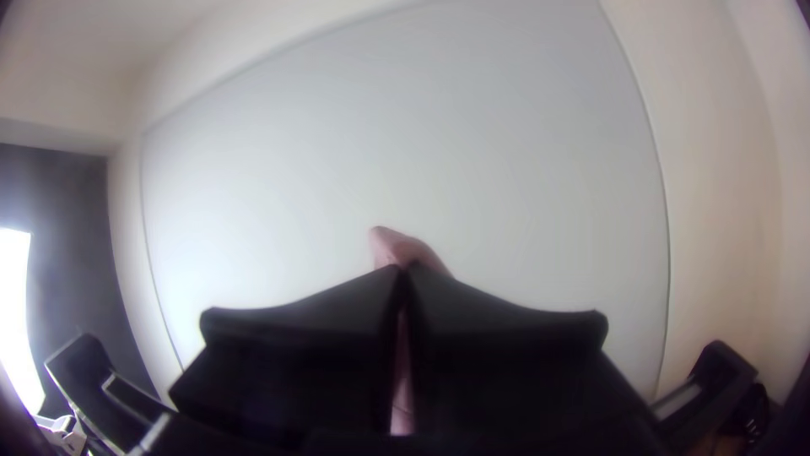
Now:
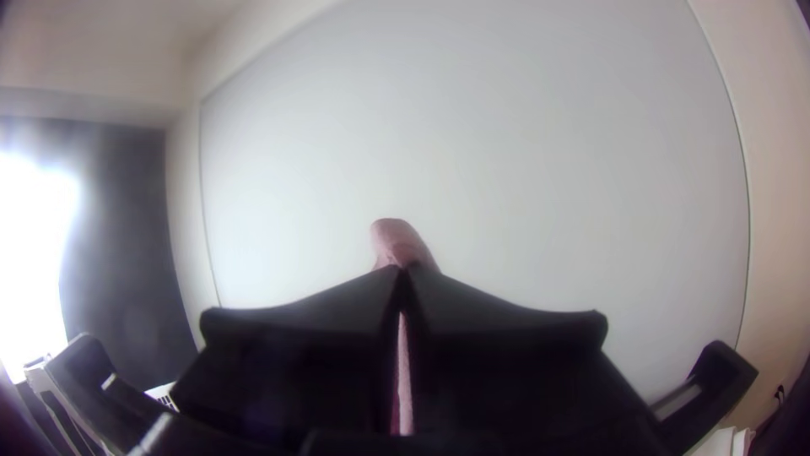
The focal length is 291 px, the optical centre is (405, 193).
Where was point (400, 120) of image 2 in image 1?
[330, 185]
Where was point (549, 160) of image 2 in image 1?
[469, 229]
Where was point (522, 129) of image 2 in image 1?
[444, 200]
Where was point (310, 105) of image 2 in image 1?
[245, 160]
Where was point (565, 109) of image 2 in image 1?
[487, 181]
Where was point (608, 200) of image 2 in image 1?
[524, 262]
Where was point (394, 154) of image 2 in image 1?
[325, 217]
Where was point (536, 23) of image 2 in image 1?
[467, 91]
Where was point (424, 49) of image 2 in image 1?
[355, 113]
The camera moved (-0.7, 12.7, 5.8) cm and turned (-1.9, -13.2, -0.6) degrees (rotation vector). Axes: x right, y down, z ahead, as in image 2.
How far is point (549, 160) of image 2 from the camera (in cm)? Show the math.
Same point in image 1: (469, 229)
Lens distortion: too large to triangulate
Depth by eye ≈ 52.6 cm
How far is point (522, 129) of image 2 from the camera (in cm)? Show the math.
Same point in image 1: (444, 200)
Lens distortion: too large to triangulate
Depth by eye ≈ 54.8 cm
